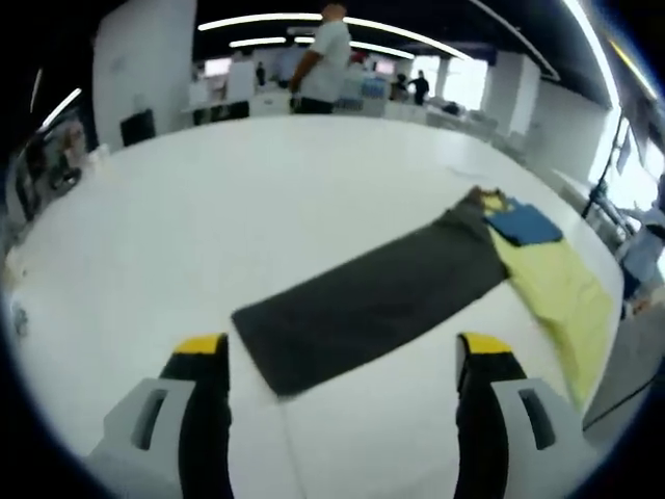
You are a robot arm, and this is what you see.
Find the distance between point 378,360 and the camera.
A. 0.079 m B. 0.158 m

B

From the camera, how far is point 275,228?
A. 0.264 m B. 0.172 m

A

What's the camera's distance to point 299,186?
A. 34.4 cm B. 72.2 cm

A

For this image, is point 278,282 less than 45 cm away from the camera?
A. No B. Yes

B

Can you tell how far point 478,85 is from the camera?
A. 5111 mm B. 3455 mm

B

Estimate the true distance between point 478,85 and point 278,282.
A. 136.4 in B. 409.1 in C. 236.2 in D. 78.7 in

C

